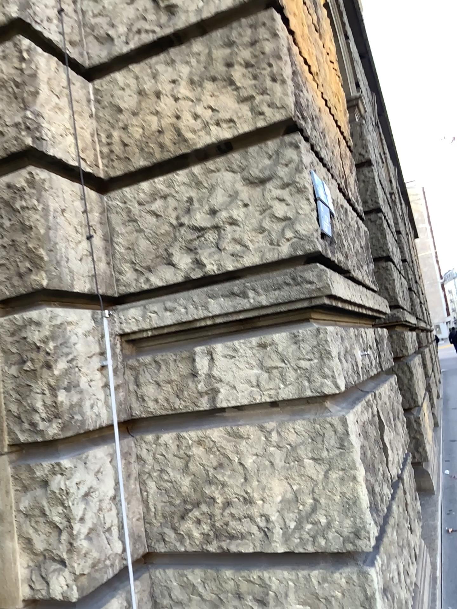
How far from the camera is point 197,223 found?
1.98m

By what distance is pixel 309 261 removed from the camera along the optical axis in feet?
5.94

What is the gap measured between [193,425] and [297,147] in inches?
44.7

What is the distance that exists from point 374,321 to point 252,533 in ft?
4.47

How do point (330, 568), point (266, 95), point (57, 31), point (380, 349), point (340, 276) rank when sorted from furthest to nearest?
1. point (380, 349)
2. point (57, 31)
3. point (340, 276)
4. point (266, 95)
5. point (330, 568)

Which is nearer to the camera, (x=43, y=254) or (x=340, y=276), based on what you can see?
(x=43, y=254)

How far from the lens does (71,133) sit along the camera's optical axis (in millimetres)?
2033

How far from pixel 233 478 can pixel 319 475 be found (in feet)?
1.05

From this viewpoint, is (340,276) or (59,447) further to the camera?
(340,276)

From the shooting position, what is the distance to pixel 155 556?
199cm

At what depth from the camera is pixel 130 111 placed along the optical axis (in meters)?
2.12

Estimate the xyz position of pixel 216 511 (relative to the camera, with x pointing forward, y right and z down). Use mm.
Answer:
(1869, -40, 788)

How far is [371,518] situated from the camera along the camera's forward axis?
207 cm

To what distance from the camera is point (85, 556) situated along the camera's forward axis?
5.44ft

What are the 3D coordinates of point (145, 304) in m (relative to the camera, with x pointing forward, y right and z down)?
(2.03, -0.33, 0.03)

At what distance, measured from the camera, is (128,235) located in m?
2.11

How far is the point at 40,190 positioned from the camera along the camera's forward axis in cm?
182

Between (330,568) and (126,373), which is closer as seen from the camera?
(330,568)

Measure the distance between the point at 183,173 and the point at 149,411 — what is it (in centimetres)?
96

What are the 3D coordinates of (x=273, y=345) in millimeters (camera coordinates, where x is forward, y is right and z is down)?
(1817, 166, 169)

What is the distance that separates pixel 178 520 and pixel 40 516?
0.51 metres

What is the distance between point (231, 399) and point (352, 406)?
19.6 inches

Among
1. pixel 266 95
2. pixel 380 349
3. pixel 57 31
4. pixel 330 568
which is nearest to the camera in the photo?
pixel 330 568
